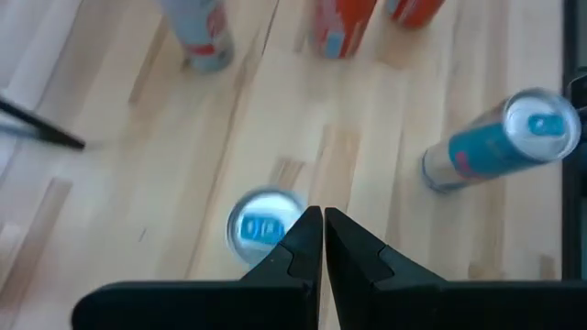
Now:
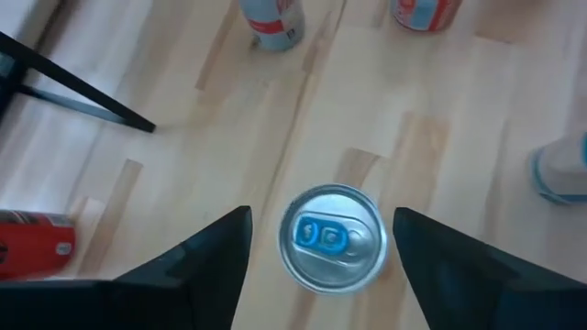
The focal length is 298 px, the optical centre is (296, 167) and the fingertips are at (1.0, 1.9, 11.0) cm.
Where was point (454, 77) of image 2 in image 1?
[361, 95]
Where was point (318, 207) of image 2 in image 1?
[257, 207]
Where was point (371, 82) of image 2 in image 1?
[294, 99]
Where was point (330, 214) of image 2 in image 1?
[267, 212]
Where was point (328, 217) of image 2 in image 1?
[266, 215]
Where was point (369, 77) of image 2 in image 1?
[293, 95]
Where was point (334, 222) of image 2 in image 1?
[271, 218]
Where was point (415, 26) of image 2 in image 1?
[328, 53]
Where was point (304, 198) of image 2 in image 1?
[245, 200]
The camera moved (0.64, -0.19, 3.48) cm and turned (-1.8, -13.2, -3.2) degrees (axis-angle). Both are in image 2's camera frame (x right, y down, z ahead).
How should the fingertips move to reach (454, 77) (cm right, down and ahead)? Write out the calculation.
Same point in image 1: (361, 95)
Lens distortion: small, but there's too little parallax to triangulate reliably
Depth ≈ 28.1 cm
Right of the camera ≈ 15.1 cm
Down from the camera ≈ -8.6 cm
Offset = (right, down, depth) - fingertips = (15.1, -8.6, 28.1) - (1.0, 1.9, 11.0) = (14.1, -10.5, 17.1) cm
Between the fingers? no
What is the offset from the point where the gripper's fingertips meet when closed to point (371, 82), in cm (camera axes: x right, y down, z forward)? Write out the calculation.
Same point in image 1: (294, 99)
Lens distortion: small
Without the rotation = (294, 99) rotated by (1.8, 13.2, 3.2) degrees = (368, 89)
Parallax in y = 89 - 82 = 7 px, too small to triangulate
Depth ≈ 29.4 cm
Right of the camera = (x - centre x) × depth / focal length = (371 - 296) × 29.4 / 298 = 7.4 cm
Down from the camera = (y - centre y) × depth / focal length = (82 - 167) × 29.4 / 298 = -8.4 cm
Offset = (right, down, depth) - fingertips = (7.4, -8.4, 29.4) - (1.0, 1.9, 11.0) = (6.4, -10.3, 18.4) cm
Between the fingers? no
